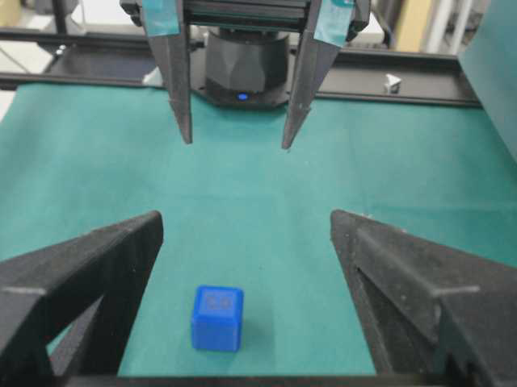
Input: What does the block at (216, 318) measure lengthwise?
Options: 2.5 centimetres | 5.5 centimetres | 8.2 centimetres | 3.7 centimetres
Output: 5.5 centimetres
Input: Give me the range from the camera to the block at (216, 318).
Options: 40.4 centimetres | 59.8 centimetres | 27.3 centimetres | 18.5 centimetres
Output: 40.4 centimetres
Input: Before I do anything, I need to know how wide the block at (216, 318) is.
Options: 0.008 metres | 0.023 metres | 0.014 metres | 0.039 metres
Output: 0.039 metres
